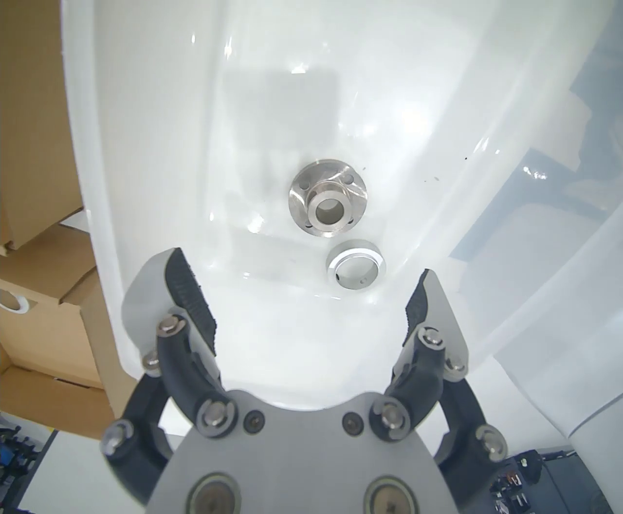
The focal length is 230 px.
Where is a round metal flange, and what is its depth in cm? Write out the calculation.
Position in the image: (327, 198)
Endpoints: (299, 226), (354, 171)
Apparent size = √((354 − 299)² + (226 − 171)²) = 78 px
Physical size ≈ 5.4 cm
Depth = focal length × physical size / apparent size = 230 × 5.4 / 78 = 15.9 cm
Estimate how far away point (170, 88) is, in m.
0.133
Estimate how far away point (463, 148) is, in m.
0.152
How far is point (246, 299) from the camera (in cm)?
23.4
